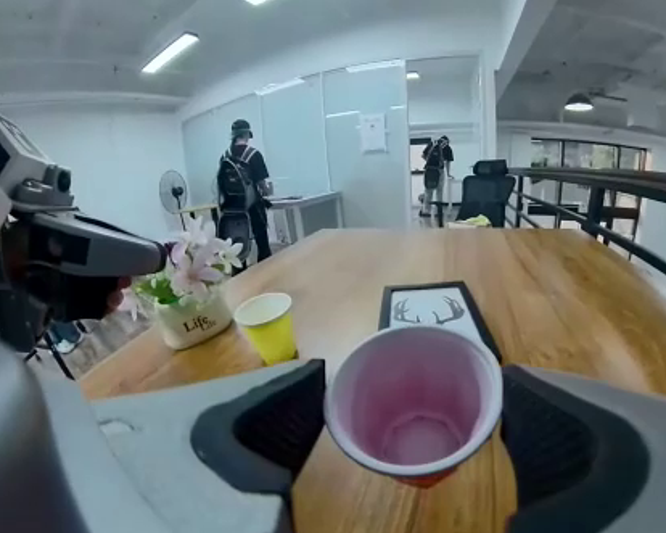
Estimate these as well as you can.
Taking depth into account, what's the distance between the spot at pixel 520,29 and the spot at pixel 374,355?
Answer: about 2.52 metres
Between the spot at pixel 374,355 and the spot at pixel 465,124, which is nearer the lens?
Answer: the spot at pixel 374,355
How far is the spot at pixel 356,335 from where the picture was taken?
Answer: about 0.36 metres
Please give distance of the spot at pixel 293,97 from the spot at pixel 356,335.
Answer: about 3.71 metres
